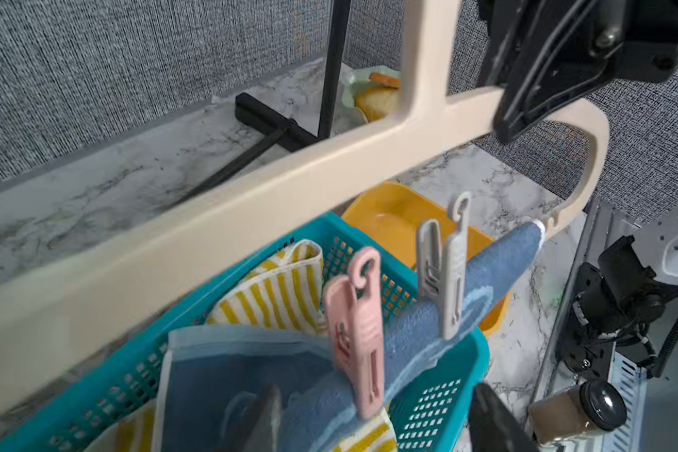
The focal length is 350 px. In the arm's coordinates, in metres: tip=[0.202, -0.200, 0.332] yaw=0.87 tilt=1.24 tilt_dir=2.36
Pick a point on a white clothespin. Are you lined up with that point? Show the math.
White clothespin: at (440, 262)
Where the gripper would land if it went straight down: (340, 442)
Gap right in the picture ≈ 0.040 m
Gap up in the picture ≈ 0.065 m
Picture right, in the arm's axes = (cos(yaw), sin(yaw)) = (cos(0.87), sin(0.87)) = (0.645, 0.764)
Picture up, in the arm's axes = (-sin(yaw), cos(yaw)) = (-0.764, 0.645)
Move = gap right × picture right + gap up × picture up = 0.040 × (0.645, 0.764) + 0.065 × (-0.764, 0.645) = (-0.024, 0.072) m
New position = tip + move = (0.202, -0.200) + (-0.024, 0.072) = (0.178, -0.128) m
Length of the move = √((-0.024)² + 0.072²) = 0.076 m
Lined up (within 0.02 m)? 0.076 ≥ 0.02, so no
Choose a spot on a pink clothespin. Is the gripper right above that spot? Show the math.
Pink clothespin: at (354, 316)
Where the gripper would land if it went straight down: (340, 442)
Gap right in the picture ≈ -0.003 m
Gap up in the picture ≈ 0.028 m
Picture right, in the arm's axes = (cos(yaw), sin(yaw)) = (cos(0.87), sin(0.87)) = (0.645, 0.764)
Picture up, in the arm's axes = (-sin(yaw), cos(yaw)) = (-0.764, 0.645)
Move = gap right × picture right + gap up × picture up = -0.003 × (0.645, 0.764) + 0.028 × (-0.764, 0.645) = (-0.023, 0.016) m
New position = tip + move = (0.202, -0.200) + (-0.023, 0.016) = (0.179, -0.184) m
Length of the move = √((-0.023)² + 0.016²) = 0.028 m
Lined up (within 0.02 m)? 0.028 ≥ 0.02, so no
